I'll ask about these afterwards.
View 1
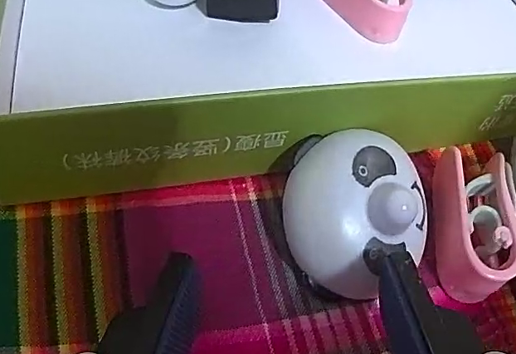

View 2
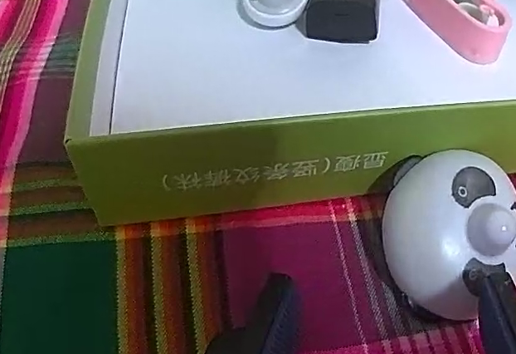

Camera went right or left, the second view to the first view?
right
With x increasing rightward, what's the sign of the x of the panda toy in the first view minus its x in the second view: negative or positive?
negative
